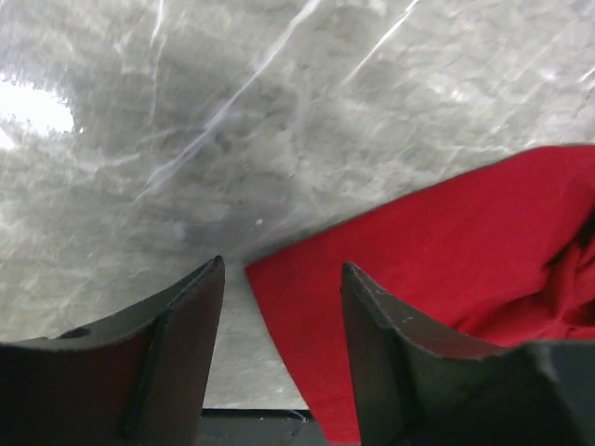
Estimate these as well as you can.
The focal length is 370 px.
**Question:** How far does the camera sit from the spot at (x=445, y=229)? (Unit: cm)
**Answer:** Approximately 19.8 centimetres

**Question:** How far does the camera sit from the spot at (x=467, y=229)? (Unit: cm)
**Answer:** Approximately 20.4 centimetres

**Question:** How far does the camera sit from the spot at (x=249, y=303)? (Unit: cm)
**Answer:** Approximately 18.1 centimetres

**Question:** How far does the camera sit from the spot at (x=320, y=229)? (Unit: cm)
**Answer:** Approximately 17.6 centimetres

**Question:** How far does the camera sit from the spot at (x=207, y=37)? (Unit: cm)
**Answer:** Approximately 12.3 centimetres

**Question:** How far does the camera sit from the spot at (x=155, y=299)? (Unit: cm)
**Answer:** Approximately 9.9 centimetres

